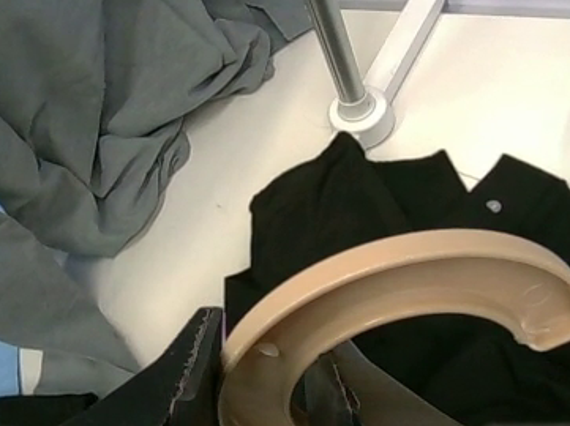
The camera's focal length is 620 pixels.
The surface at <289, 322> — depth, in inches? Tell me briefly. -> The distance from the camera to the surface at <289, 322> is 4.3 inches.
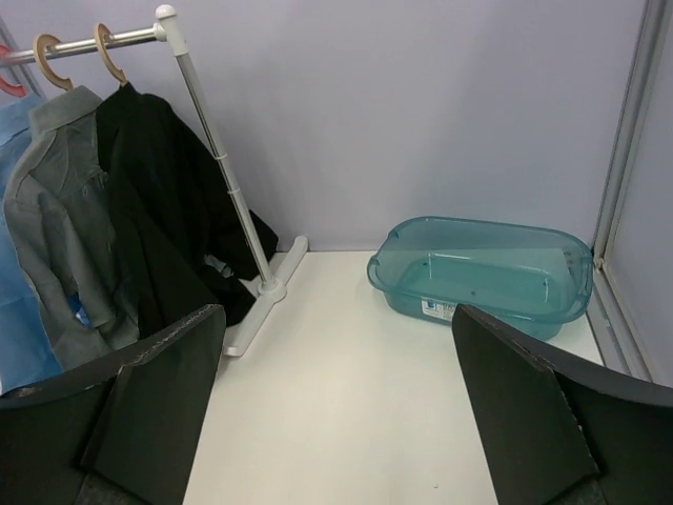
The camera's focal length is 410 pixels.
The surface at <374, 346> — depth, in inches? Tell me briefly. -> The distance from the camera to the surface at <374, 346> is 28.4 inches.
